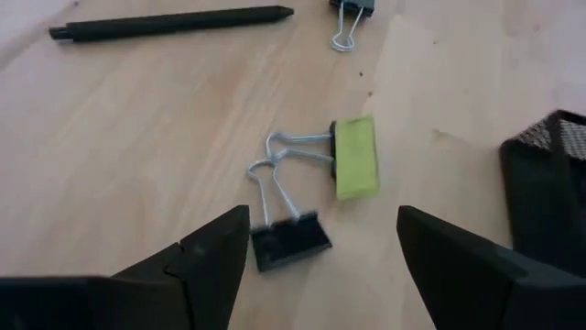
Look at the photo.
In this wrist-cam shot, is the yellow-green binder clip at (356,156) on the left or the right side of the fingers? Relative to my fingers, the yellow-green binder clip at (356,156) is on my right.
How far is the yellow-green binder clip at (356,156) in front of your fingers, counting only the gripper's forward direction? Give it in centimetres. Along where the gripper points, the separation between its tips and the yellow-green binder clip at (356,156) is 4.2 cm.
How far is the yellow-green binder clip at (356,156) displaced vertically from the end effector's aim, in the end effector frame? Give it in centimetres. In the wrist camera image, the vertical offset of the yellow-green binder clip at (356,156) from the gripper's pointing line is 0.9 cm up.
